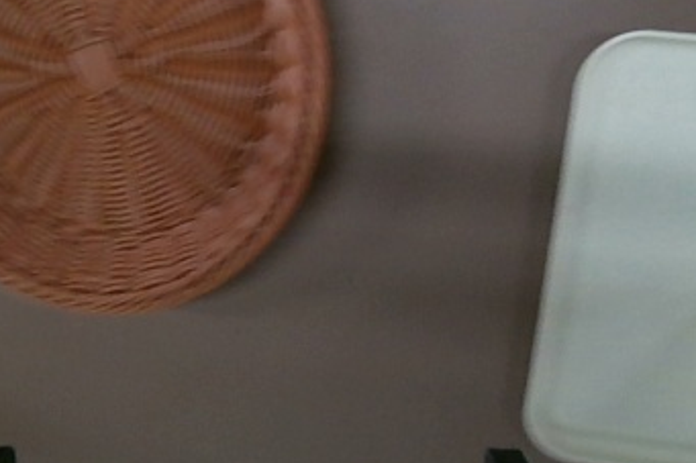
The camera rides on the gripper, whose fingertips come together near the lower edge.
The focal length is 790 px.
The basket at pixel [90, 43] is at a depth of 487 millimetres.
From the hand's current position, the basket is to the left.
